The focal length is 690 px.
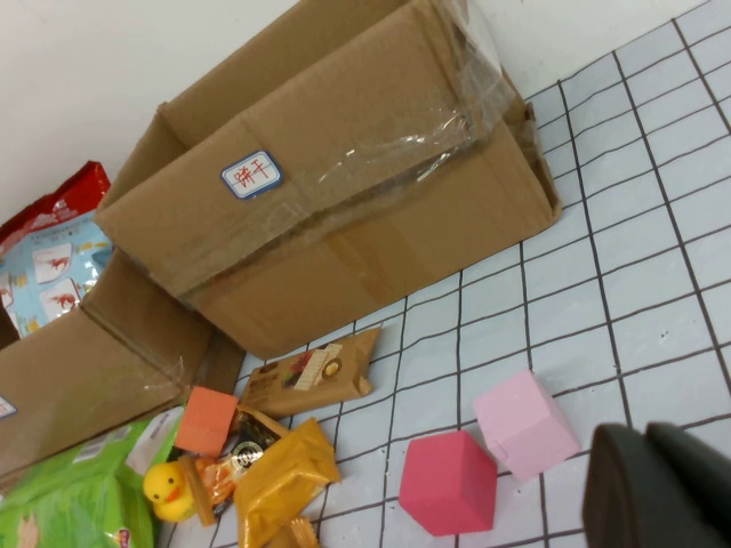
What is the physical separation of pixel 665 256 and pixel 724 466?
1.100 feet

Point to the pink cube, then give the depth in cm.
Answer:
[523,421], 34.3 cm

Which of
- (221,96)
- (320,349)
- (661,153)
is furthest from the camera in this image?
(221,96)

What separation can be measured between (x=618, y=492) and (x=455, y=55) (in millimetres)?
336

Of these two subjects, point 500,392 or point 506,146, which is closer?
point 500,392

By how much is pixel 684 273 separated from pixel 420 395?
0.566ft

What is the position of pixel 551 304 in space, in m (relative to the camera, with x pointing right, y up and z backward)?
(0.117, -0.009, -0.433)

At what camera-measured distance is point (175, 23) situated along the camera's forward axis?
0.593 m

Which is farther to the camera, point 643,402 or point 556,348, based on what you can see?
point 556,348

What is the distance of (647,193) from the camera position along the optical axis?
17.66 inches

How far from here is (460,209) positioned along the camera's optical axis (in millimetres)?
468

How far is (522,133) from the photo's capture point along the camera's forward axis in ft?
1.776

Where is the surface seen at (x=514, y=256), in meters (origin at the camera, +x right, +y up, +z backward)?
(0.106, 0.024, -0.485)

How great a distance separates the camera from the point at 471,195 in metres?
0.460

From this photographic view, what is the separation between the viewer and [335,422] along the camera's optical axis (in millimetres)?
482

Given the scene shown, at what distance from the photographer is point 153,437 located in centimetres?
53.1

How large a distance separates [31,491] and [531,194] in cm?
44.4

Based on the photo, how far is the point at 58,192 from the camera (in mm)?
585
